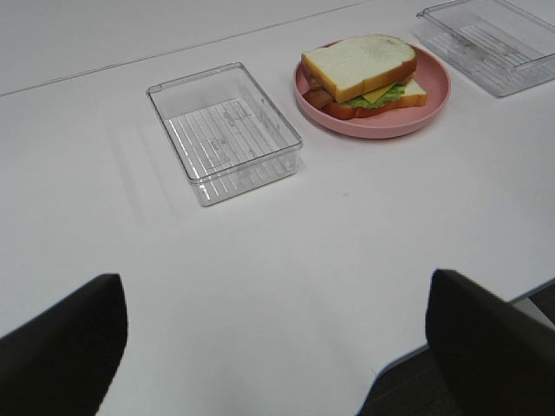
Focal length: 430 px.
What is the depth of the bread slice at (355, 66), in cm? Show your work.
Real size ≈ 13.5 cm
Edges: (316, 79), (411, 48)
Size in the image = √((411 - 316)² + (79 - 48)²) = 100 px
Depth = focal length · real size / size in the image = 430 · 13.5 / 100 = 58.0 cm
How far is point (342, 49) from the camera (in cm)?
58.1
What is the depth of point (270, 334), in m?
0.38
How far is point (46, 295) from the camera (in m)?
0.41
